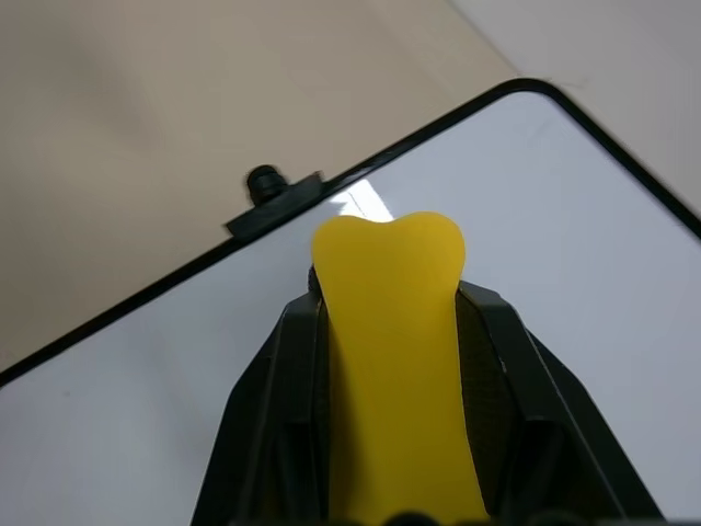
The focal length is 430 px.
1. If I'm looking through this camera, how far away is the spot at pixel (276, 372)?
6.8 centimetres
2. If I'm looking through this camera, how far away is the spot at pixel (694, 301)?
10.3 centimetres
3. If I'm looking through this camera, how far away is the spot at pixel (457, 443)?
8.1 centimetres
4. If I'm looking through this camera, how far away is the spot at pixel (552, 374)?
6.8 centimetres
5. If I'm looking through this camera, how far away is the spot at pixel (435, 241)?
9.3 centimetres
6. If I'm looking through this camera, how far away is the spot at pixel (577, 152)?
12.0 centimetres
